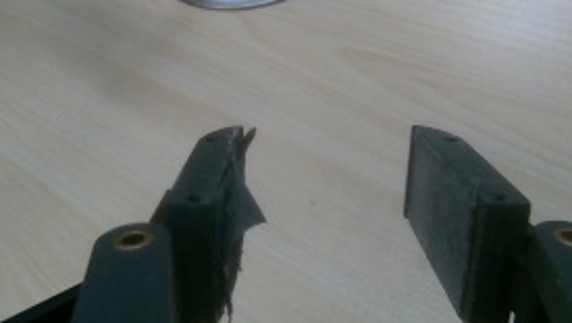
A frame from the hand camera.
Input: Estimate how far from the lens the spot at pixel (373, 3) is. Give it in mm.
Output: The spot at pixel (373, 3) sits about 257 millimeters away.
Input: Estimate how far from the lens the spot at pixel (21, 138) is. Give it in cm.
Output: Roughly 26.2 centimeters from the viewpoint.
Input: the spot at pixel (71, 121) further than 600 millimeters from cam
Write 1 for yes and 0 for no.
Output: 0
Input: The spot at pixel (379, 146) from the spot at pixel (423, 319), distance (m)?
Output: Just about 0.076 meters.
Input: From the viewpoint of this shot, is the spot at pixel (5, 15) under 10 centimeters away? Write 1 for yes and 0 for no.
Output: 0
